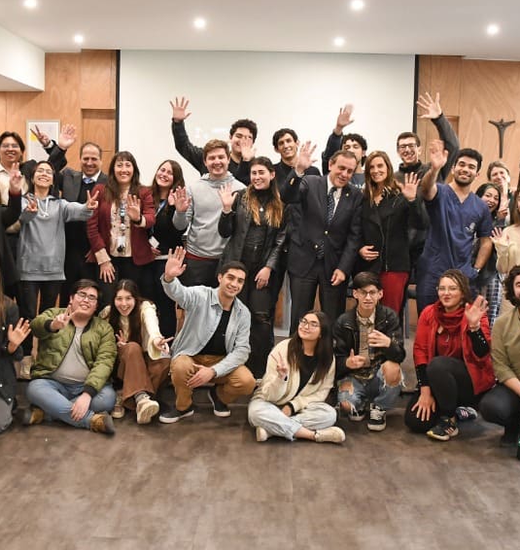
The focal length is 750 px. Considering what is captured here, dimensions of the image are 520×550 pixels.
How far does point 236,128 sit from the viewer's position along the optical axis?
16.2 feet

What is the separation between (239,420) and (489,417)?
135 centimetres

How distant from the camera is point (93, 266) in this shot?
4.88m

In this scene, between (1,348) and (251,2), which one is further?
(251,2)

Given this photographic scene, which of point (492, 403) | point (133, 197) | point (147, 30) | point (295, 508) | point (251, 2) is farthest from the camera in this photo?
point (147, 30)

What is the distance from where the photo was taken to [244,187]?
4690 millimetres

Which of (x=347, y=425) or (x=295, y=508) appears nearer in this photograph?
(x=295, y=508)

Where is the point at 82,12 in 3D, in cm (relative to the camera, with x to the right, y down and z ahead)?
(-167, -247, 702)

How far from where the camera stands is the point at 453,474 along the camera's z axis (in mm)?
3511

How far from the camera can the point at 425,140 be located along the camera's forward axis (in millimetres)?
8932

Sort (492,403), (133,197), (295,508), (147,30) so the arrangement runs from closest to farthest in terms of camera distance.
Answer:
(295,508), (492,403), (133,197), (147,30)

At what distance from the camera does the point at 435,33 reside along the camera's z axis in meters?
7.66

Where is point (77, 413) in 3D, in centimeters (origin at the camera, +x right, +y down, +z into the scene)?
(-97, 73, 398)

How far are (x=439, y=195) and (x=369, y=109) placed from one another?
4690 millimetres

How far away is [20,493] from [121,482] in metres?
0.42

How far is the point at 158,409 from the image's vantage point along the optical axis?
4.22 meters

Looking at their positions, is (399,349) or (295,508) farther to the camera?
(399,349)

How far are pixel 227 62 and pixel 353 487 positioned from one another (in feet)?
21.5

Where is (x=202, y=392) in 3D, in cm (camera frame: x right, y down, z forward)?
(-37, 75, 479)

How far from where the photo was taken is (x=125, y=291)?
4.40m

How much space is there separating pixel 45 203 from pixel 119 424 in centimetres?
146

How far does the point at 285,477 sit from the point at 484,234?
214cm

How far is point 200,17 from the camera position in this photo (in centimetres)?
717
